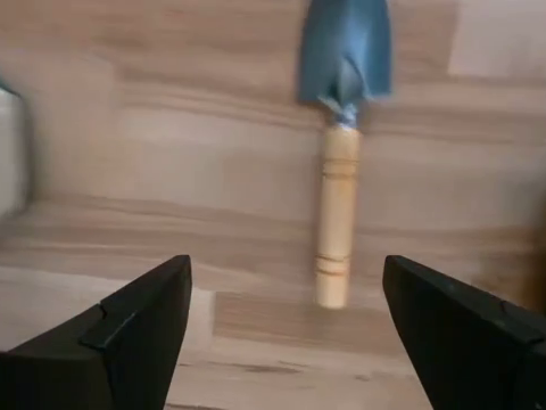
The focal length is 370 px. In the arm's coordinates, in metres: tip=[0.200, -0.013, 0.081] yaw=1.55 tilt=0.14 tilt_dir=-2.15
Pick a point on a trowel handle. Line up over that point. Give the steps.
Trowel handle: pixel (339, 175)
Going straight down, the gripper lands at: (299, 190)
Error right in the image ≈ 0.020 m
Error up in the image ≈ 0.009 m
Image right, in the arm's axes = (cos(yaw), sin(yaw)) = (cos(1.55), sin(1.55)) = (0.021, 1.000)
Image up, in the arm's axes = (-sin(yaw), cos(yaw)) = (-1.000, 0.021)
Move = error right × image right + error up × image up = 0.020 × (0.021, 1.000) + 0.009 × (-1.000, 0.021) = (-0.009, 0.020) m
Target = tip + move = (0.200, -0.013) + (-0.009, 0.020) = (0.191, 0.007) m
Distance to move = √((-0.009)² + 0.020²) = 0.022 m
Already lined up (within 0.02 m)? 0.022 ≥ 0.02, so no
